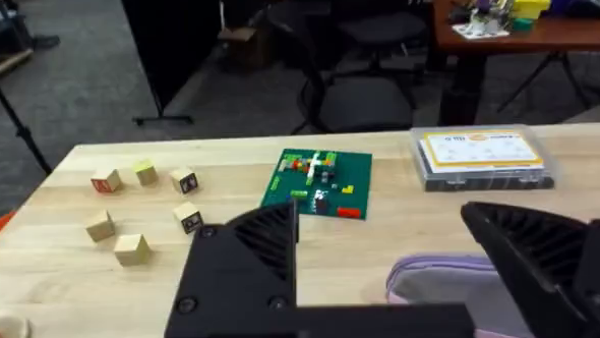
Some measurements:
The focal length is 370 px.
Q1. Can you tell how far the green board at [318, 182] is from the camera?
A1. 59.9 cm.

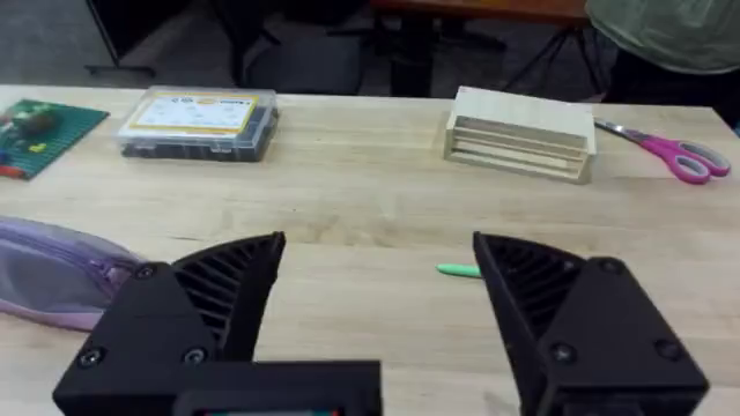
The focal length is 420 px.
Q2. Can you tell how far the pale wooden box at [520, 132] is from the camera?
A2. 55.0 cm.

